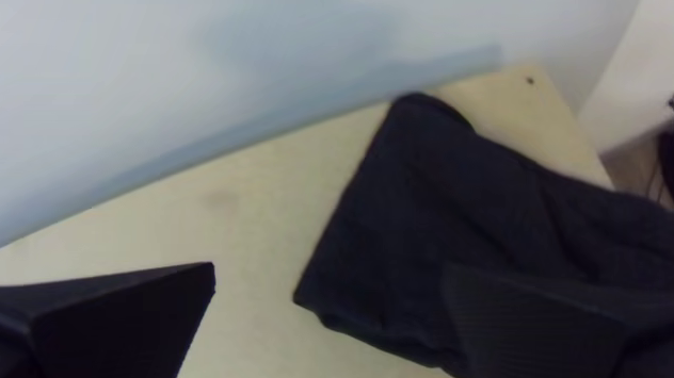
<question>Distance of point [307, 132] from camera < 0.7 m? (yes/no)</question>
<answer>yes</answer>
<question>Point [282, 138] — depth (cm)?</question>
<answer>about 30.8 cm</answer>
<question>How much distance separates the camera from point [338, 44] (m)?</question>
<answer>about 0.305 m</answer>
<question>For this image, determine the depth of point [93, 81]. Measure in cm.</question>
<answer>about 24.4 cm</answer>
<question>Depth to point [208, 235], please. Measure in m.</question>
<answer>about 0.284 m</answer>
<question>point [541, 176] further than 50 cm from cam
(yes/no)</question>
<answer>no</answer>
